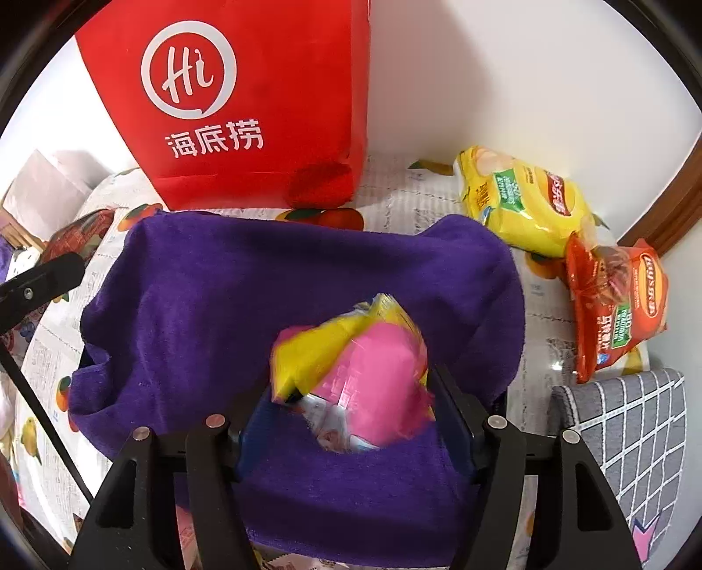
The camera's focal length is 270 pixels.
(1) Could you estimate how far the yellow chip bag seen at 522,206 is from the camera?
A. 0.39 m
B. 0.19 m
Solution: B
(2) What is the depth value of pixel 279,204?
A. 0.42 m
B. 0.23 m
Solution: B
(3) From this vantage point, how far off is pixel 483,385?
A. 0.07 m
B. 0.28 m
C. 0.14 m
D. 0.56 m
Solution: C
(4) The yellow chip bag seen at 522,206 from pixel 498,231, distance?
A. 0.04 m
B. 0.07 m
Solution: A
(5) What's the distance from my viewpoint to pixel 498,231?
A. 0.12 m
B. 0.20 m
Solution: B
